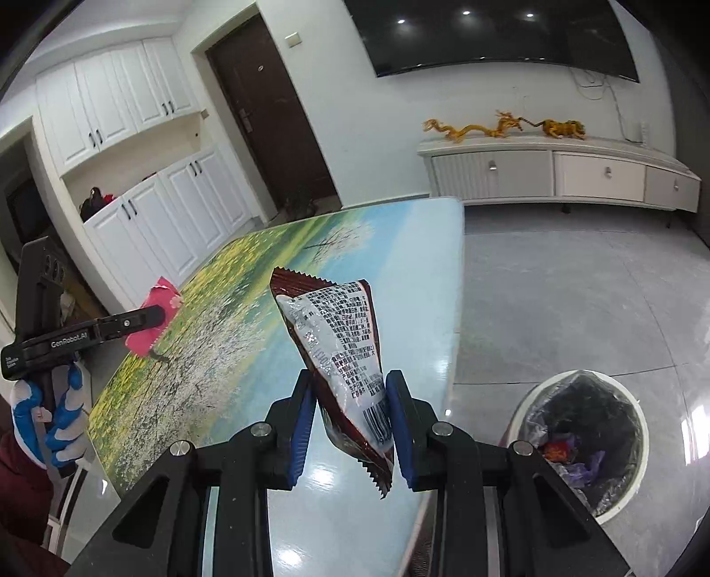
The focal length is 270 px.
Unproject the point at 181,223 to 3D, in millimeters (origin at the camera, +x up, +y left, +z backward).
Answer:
(656, 1301, -1736)

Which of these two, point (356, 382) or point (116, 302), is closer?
point (356, 382)

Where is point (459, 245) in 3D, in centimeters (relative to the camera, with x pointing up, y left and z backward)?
(7.8, -13.4, -31.0)

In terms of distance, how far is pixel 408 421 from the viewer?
78 millimetres

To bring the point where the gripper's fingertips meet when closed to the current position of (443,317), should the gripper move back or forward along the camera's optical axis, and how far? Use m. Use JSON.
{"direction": "forward", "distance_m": 0.109}

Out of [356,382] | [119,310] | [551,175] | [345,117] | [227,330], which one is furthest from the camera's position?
[119,310]

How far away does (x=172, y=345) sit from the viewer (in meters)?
0.377

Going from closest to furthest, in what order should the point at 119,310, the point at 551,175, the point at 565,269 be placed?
the point at 565,269 < the point at 551,175 < the point at 119,310

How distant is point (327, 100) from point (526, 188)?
1.155 metres

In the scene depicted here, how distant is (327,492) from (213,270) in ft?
1.777

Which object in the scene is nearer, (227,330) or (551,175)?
(227,330)

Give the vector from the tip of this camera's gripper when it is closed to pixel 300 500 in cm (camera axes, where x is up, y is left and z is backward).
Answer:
(-9.7, 3.6, -2.5)

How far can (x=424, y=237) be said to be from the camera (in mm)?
349

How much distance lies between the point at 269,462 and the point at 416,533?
0.400ft

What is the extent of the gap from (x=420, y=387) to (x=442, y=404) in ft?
0.074

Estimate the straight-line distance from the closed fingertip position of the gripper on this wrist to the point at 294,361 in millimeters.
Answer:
143

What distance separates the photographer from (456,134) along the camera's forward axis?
1.026 meters

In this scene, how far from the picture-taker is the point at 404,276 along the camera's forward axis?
0.990ft

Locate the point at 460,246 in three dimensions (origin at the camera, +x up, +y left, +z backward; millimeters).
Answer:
(77, -135, -310)

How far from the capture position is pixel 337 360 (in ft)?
0.334

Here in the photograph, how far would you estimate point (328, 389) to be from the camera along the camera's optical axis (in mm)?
96

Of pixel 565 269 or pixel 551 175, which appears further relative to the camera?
pixel 551 175

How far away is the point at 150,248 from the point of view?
4.946 ft

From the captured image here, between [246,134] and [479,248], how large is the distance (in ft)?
7.574

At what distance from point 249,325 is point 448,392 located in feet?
0.843

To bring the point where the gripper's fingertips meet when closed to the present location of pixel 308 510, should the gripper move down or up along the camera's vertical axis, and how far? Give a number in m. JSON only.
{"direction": "down", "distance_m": 0.100}

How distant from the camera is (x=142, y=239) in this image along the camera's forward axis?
4.730 ft
